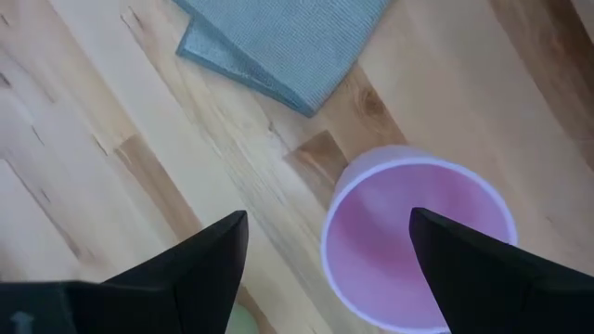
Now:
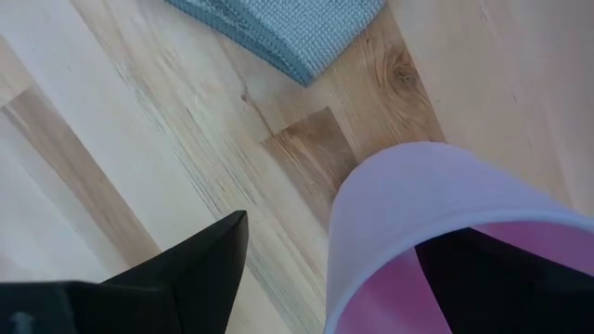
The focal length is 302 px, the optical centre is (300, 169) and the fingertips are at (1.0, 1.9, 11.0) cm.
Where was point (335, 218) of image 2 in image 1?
[333, 203]
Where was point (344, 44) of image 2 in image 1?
[331, 89]
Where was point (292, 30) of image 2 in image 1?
[297, 83]
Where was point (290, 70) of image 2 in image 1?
[298, 108]
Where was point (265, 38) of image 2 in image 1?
[282, 90]
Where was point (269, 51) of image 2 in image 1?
[284, 97]
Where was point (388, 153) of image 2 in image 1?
[367, 155]
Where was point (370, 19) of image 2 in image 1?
[346, 72]
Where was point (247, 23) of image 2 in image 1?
[270, 82]
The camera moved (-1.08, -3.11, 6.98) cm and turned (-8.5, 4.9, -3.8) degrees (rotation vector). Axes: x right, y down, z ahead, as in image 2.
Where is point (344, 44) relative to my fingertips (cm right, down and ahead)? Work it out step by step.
Same point in image 1: (331, 89)
Lens distortion: small
With the camera's turn undone = (331, 89) rotated by (8.5, -4.9, 3.8) degrees = (313, 41)
Parallax in x = 313 - 344 = -31 px
Pixels from centre = 313 - 300 = 13 px
Depth = (focal length · move right - pixels from centre · move ahead) / parallax = (302 · (-1.08) - 13 · 6.98) / (-31) = (-326.16 - 90.74) / (-31) = -416.9 / (-31) = 13.4 cm
Right of the camera = (x - centre x) · depth / focal length = (344 - 300) · 13.4 / 302 = 2.0 cm
Down from the camera = (y - centre y) · depth / focal length = (44 - 169) · 13.4 / 302 = -5.5 cm
From the fingertips = (right, down, depth) - fingertips = (2.0, -5.5, 13.4) - (1.0, 1.9, 11.0) = (1.0, -7.4, 2.4) cm
Between the fingers? no
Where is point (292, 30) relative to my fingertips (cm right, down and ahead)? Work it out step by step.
Same point in image 1: (297, 83)
Lens distortion: small
With the camera's turn undone = (297, 83) rotated by (8.5, -4.9, 3.8) degrees = (278, 31)
Parallax in x = 278 - 292 = -14 px
Pixels from centre = 278 - 300 = -22 px
Depth = (focal length · move right - pixels from centre · move ahead) / parallax = (302 · (-1.08) - (-22) · 6.98) / (-14) = (-326.16 - (-153.56)) / (-14) = -172.6 / (-14) = 12.3 cm
Right of the camera = (x - centre x) · depth / focal length = (292 - 300) · 12.3 / 302 = -0.3 cm
Down from the camera = (y - centre y) · depth / focal length = (30 - 169) · 12.3 / 302 = -5.7 cm
From the fingertips = (right, down, depth) - fingertips = (-0.3, -5.7, 12.3) - (1.0, 1.9, 11.0) = (-1.3, -7.6, 1.3) cm
Between the fingers? no
